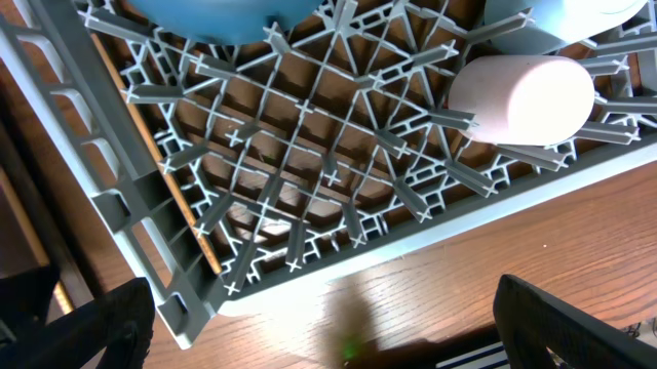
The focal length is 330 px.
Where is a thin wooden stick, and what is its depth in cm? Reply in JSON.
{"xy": [206, 247], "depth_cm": 33.1}
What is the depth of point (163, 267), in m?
0.295
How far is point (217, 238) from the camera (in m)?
0.346
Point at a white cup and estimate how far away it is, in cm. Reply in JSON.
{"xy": [528, 93], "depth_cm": 21.3}
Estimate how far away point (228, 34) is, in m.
0.238
